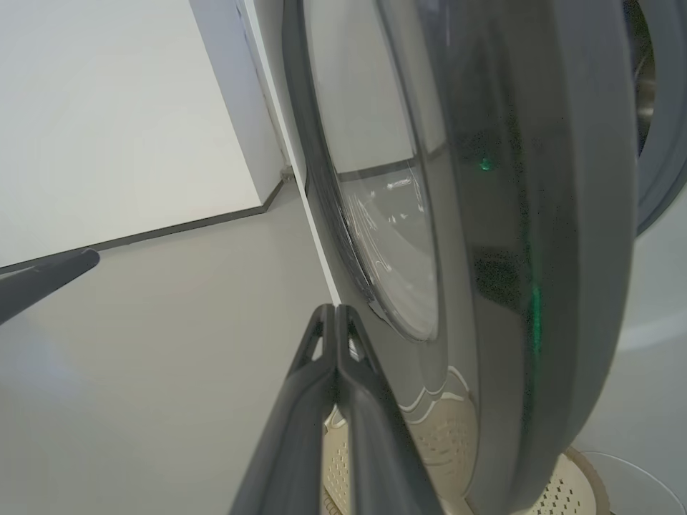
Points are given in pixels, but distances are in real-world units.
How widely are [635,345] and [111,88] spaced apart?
164.1 cm

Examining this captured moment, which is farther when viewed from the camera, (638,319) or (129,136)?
(129,136)

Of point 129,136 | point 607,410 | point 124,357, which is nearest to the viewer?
point 607,410

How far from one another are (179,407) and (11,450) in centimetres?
35.5

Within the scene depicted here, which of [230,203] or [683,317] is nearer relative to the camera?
[683,317]

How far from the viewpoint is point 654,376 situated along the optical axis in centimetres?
27.7

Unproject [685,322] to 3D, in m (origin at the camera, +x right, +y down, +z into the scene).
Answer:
(0.238, 0.046, 0.246)

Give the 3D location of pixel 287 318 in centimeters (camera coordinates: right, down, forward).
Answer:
(-13.6, 14.8, 84.0)

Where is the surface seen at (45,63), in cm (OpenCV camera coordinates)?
(-113.0, -73.9, 121.0)

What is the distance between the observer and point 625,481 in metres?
0.346

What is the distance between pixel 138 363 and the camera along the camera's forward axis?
0.799m

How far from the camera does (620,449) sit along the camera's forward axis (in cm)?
33.4

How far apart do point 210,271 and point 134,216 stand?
66.5cm

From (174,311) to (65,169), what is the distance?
39.88 inches

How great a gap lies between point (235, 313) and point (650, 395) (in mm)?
822

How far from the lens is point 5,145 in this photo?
4.547 feet

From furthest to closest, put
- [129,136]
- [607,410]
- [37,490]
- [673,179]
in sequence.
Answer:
[129,136] → [37,490] → [607,410] → [673,179]

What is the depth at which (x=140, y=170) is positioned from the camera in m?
1.420

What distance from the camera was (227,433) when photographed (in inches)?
22.98

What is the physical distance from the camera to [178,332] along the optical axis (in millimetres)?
877

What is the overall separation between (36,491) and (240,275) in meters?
0.670

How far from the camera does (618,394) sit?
1.010 ft

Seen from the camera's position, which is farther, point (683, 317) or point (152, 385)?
point (152, 385)
